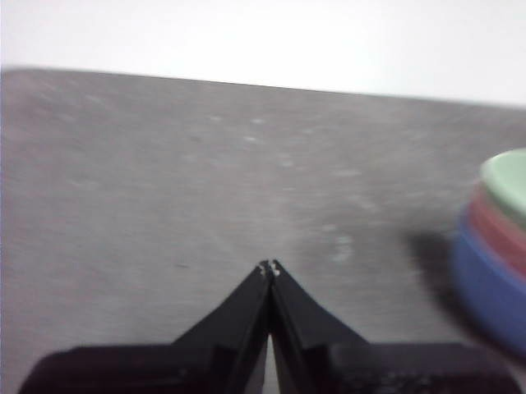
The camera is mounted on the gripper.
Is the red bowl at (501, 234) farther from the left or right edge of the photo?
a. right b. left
b
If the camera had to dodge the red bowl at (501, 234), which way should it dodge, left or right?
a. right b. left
b
